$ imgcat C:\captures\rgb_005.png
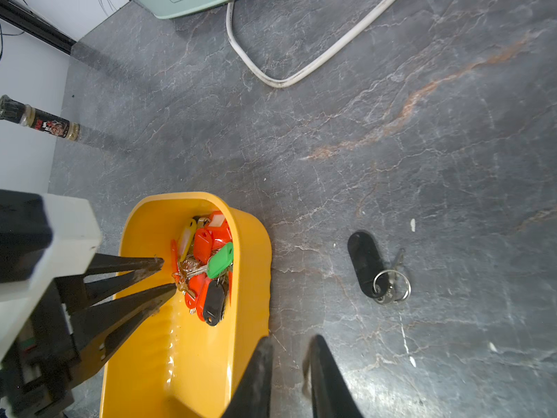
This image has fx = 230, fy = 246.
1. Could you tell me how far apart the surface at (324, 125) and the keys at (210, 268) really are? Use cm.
about 17.6cm
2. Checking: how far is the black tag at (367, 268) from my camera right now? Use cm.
about 17.9cm
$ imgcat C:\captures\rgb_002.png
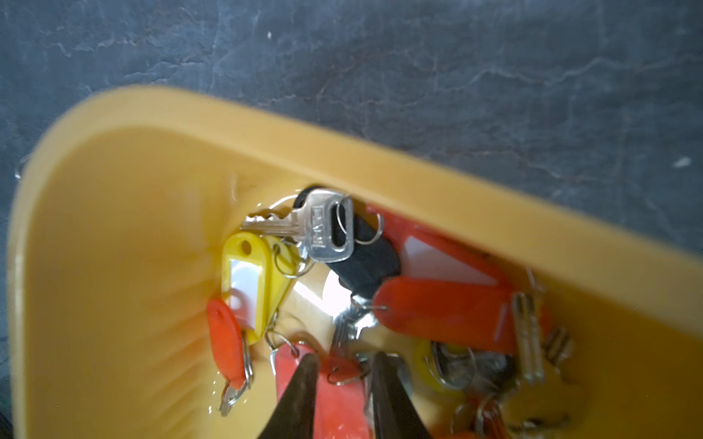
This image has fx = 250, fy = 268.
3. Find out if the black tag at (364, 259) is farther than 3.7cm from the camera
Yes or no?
yes
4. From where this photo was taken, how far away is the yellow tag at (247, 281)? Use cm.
about 10.6cm
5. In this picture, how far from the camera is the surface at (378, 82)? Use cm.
about 8.9cm
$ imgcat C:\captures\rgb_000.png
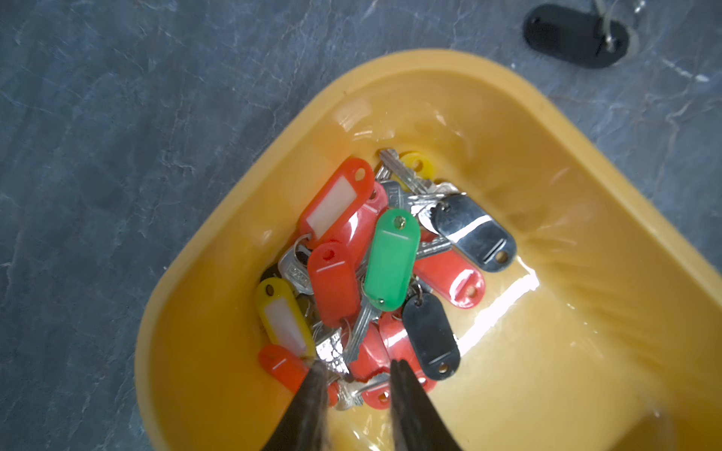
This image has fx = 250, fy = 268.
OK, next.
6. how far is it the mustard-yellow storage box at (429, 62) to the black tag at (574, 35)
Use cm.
about 11.4cm
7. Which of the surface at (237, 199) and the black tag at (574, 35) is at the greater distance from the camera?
the black tag at (574, 35)
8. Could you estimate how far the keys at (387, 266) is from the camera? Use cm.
about 12.2cm
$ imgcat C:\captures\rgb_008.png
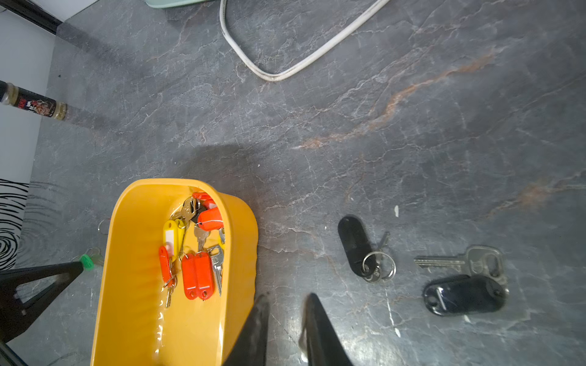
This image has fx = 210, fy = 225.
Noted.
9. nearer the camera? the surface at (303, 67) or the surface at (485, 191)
the surface at (485, 191)
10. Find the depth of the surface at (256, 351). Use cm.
about 6.4cm
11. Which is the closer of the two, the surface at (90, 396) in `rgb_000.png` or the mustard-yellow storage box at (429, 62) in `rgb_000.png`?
the mustard-yellow storage box at (429, 62) in `rgb_000.png`
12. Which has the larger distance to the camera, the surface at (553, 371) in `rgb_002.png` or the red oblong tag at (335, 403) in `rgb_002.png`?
the red oblong tag at (335, 403) in `rgb_002.png`
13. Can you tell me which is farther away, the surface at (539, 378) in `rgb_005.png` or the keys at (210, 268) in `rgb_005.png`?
the keys at (210, 268) in `rgb_005.png`
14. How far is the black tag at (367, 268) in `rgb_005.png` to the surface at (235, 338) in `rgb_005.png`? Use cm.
about 10.9cm
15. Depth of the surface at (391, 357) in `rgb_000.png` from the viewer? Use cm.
about 13.4cm
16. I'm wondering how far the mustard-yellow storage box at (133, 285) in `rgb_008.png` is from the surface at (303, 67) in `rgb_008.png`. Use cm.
about 30.2cm
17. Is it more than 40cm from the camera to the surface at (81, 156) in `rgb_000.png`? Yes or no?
no
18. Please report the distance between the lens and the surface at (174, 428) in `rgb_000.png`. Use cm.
about 9.1cm
